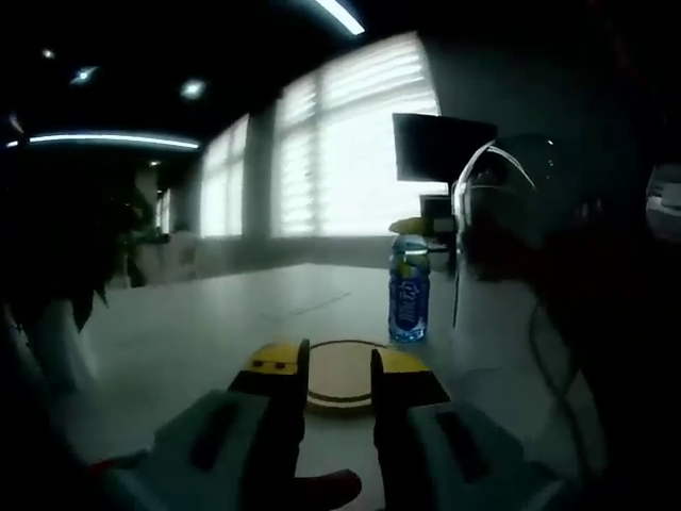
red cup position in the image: Red cup not found
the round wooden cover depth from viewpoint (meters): 0.25
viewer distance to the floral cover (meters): Not in this picture
